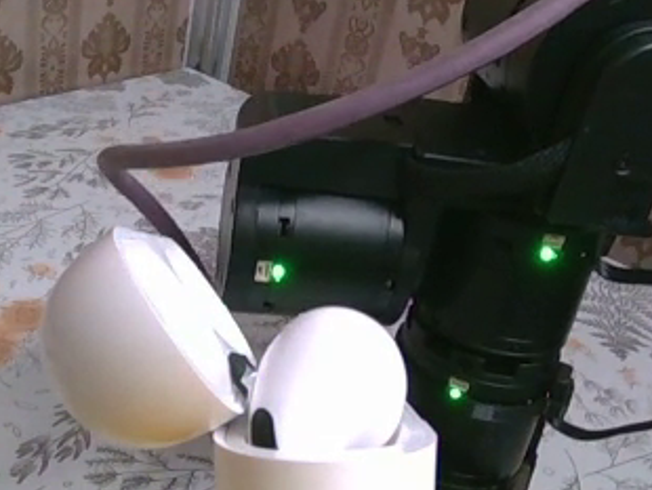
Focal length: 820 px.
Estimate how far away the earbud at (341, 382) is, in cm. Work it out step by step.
Physical size ≈ 1.5 cm
Edges: (255, 382), (406, 382)
Apparent size = 406 - 255 = 151 px
Depth = focal length · physical size / apparent size = 820 · 1.5 / 151 = 8.1 cm
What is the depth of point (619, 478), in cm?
47.3
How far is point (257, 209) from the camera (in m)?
0.243
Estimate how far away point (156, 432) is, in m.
0.074
